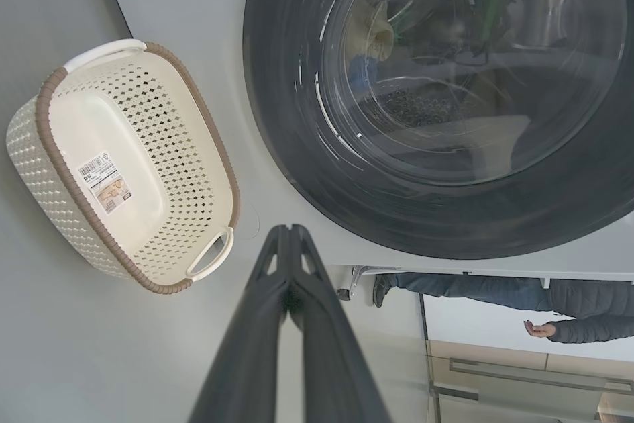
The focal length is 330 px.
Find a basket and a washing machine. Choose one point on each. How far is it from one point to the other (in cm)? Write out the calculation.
Basket: pixel (116, 150), depth ≈ 51.1 cm
Washing machine: pixel (462, 96), depth ≈ 42.3 cm
Gap across the image ≈ 50.1 cm
Depth gap = 51.1 - 42.3 = 8.8 cm
Total distance = sqrt(gap across the image^2 + depth gap^2) = sqrt(50.1^2 + 8.8^2) = 50.9 cm
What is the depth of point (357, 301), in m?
1.587
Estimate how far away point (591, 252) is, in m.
0.399
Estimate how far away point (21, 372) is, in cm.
38.1
